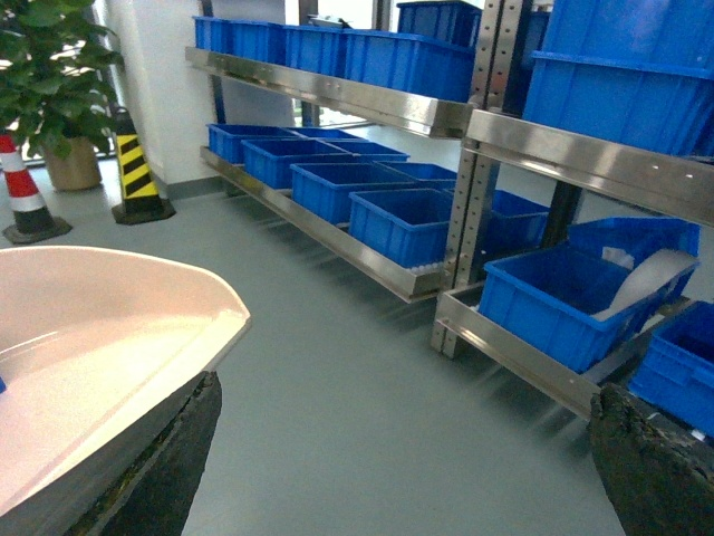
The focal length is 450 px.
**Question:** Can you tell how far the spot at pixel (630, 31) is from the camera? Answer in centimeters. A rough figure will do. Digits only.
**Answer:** 87

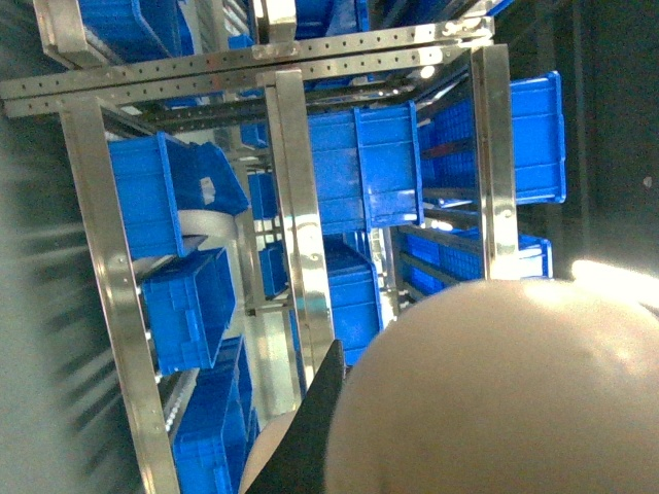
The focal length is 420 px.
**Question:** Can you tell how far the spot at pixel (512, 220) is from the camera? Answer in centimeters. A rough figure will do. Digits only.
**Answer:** 128

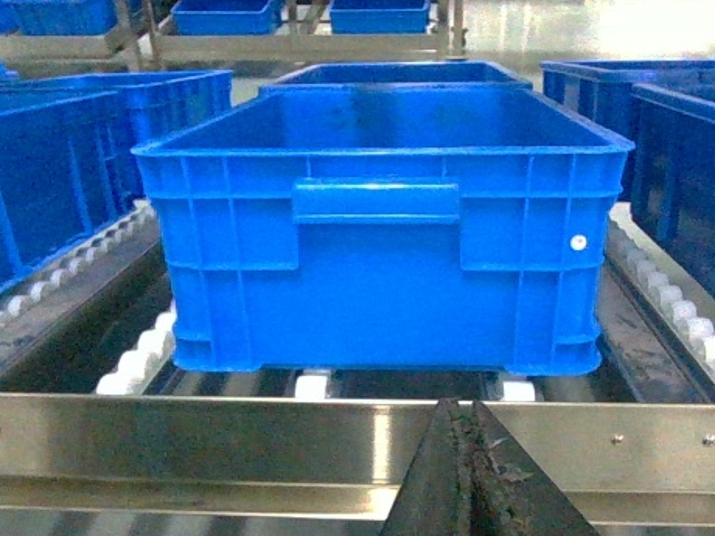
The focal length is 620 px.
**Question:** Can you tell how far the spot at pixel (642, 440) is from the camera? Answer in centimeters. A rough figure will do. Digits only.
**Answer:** 38

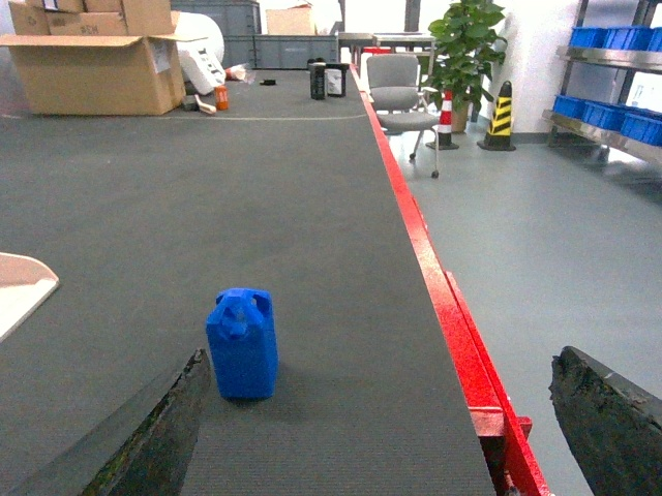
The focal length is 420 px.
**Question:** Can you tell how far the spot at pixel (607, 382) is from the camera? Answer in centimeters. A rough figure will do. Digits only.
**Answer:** 10

